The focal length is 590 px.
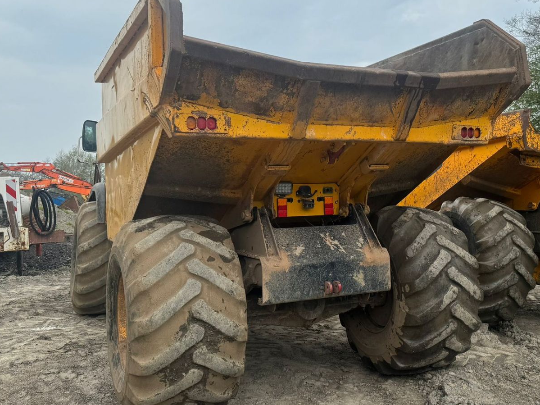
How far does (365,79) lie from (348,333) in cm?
195

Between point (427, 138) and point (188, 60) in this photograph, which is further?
point (427, 138)

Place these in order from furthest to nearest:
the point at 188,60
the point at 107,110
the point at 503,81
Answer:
the point at 107,110 > the point at 503,81 > the point at 188,60

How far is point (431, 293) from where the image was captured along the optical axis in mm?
3367

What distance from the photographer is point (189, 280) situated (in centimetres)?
285

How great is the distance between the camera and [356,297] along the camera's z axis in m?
3.54

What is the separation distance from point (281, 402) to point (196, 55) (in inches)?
77.3

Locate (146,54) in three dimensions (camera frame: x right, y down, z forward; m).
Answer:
(-0.59, -0.72, 2.89)

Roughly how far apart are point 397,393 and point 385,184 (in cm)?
138

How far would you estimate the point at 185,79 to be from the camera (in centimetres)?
261

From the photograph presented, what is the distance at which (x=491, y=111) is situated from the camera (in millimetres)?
3367

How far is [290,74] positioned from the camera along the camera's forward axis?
8.92 ft

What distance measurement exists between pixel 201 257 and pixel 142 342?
465mm

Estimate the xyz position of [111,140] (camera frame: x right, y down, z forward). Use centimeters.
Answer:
(-108, -43, 420)

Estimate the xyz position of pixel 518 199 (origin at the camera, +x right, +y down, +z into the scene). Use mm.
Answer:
(2421, -23, 5545)

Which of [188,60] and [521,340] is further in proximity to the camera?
[521,340]

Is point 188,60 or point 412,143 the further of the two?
point 412,143

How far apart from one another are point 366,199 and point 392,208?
185 mm

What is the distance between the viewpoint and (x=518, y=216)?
4842mm

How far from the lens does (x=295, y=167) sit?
3396mm

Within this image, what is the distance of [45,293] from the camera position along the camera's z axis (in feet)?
24.5

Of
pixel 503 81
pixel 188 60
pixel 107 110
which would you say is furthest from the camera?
pixel 107 110

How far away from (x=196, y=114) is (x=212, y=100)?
3.9 inches
